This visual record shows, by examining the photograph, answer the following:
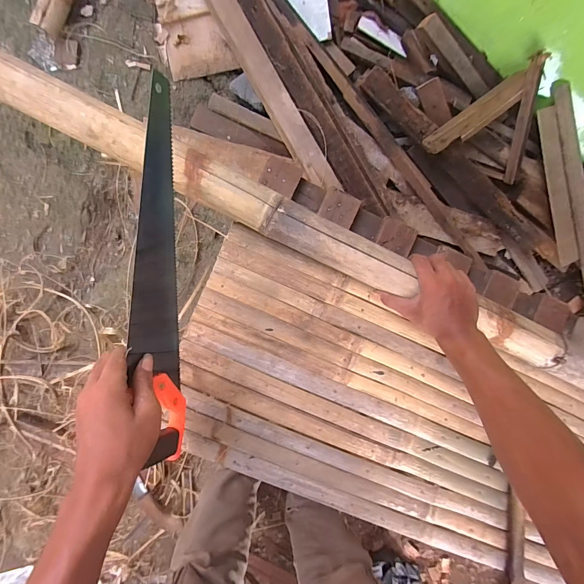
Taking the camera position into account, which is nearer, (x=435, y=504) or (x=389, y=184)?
(x=435, y=504)

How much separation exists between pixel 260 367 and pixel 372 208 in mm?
579

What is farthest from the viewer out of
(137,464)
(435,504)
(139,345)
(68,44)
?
(68,44)

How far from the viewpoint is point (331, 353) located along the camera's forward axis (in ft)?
1.713

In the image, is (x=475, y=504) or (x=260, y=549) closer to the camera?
(x=475, y=504)

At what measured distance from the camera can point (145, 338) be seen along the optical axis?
356 mm

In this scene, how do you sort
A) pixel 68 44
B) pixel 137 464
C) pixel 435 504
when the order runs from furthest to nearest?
pixel 68 44
pixel 435 504
pixel 137 464

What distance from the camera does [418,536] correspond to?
55.0 cm

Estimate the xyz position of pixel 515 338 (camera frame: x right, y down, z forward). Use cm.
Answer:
(33.9, 7.1, 50.1)

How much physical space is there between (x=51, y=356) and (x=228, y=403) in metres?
0.635

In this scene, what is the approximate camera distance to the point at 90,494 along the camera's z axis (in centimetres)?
27.1

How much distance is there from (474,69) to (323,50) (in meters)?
0.404

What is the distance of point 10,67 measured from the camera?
0.415 m

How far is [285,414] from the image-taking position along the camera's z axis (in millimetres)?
513

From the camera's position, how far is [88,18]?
2.912ft

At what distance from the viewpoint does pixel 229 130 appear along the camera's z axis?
90.4cm

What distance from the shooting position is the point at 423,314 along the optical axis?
47.2 cm

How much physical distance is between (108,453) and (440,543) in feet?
1.850

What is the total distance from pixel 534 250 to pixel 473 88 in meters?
0.483

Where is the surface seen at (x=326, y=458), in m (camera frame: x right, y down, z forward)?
(0.055, 0.264, 0.526)

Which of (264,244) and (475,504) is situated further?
(475,504)

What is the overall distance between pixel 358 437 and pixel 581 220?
0.916 meters

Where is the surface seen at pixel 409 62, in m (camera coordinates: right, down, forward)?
(0.334, -0.655, 0.944)
